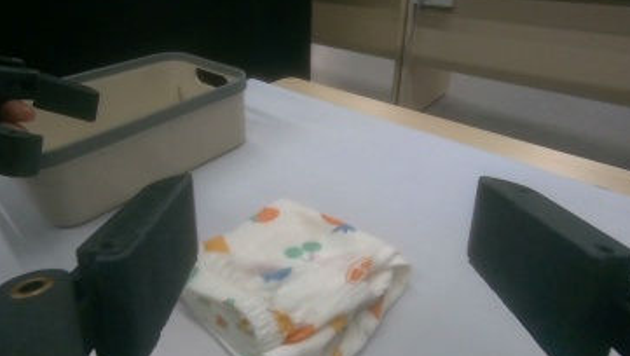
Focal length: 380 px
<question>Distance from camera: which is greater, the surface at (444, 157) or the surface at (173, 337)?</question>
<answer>the surface at (444, 157)</answer>
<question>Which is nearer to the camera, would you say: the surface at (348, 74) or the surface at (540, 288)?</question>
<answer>the surface at (540, 288)</answer>
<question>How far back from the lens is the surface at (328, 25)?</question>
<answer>77.2in</answer>
